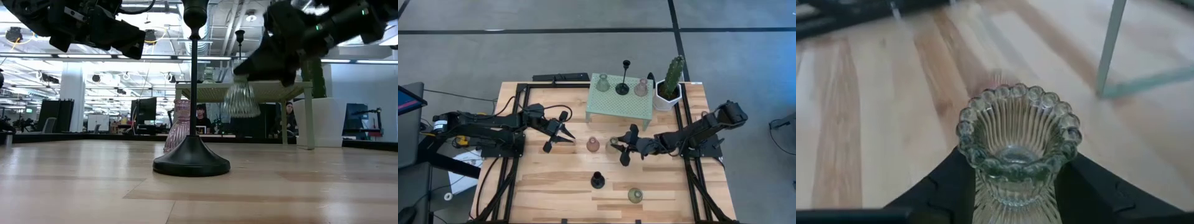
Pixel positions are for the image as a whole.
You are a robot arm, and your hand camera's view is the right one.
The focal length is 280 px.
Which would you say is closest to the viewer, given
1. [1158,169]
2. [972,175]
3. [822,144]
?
[972,175]

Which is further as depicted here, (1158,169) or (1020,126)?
(1158,169)

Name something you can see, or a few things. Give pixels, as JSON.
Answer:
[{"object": "clear ribbed glass holder", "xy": [1018, 156]}]

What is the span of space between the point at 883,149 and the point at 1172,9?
45.9 cm

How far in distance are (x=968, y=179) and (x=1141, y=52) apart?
0.362 metres

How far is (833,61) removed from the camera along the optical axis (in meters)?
0.426

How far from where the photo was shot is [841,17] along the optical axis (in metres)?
0.500

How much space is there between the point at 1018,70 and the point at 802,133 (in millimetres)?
270

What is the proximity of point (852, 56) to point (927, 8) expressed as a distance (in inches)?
6.86

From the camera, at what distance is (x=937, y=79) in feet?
1.211

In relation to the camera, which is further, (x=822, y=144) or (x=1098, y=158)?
(x=822, y=144)

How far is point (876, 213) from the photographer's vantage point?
0.118ft

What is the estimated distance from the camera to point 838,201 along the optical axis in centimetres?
25.3

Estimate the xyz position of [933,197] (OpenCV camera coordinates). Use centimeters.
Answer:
(-1.4, 1.9, 6.4)

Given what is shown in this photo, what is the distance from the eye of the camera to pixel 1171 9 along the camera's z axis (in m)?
0.434

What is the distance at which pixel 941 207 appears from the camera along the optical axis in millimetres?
60

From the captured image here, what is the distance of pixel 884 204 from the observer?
24.8 centimetres

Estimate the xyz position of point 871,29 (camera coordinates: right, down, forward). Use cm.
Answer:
(-21.9, -14.5, 48.7)
